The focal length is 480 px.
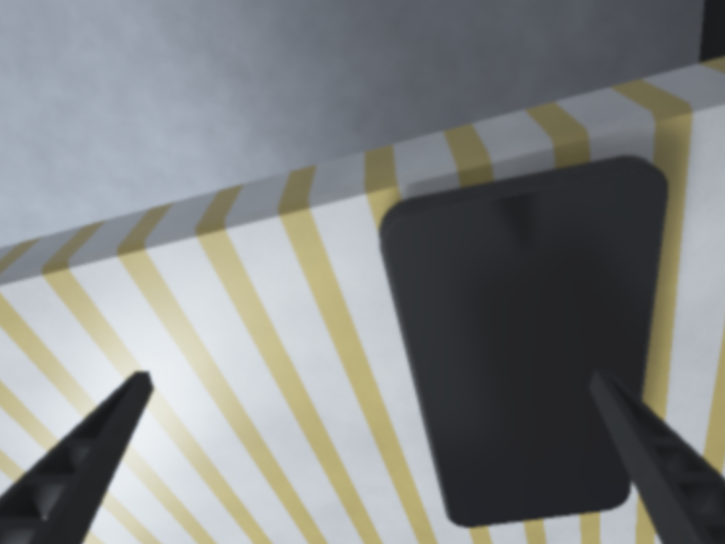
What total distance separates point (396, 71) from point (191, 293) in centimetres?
69.8

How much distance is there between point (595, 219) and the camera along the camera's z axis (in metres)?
0.125

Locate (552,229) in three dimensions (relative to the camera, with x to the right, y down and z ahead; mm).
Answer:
(51, -12, 127)

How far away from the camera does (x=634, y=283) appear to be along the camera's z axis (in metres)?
0.137

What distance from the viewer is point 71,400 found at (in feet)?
0.588

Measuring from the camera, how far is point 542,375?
0.158 meters

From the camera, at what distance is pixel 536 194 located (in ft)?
0.399

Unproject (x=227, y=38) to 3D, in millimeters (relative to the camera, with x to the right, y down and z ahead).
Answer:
(-205, -356, 739)

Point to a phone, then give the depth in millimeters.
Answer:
(527, 330), 147 millimeters

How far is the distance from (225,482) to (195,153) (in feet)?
2.418

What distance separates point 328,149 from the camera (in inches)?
32.83

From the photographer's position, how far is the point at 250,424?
18.5 cm

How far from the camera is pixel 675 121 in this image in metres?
0.119

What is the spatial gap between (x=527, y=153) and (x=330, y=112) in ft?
2.361
